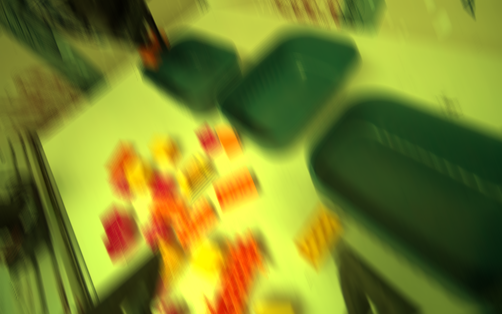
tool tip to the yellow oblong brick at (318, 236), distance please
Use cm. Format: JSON {"value_cm": 17.2}
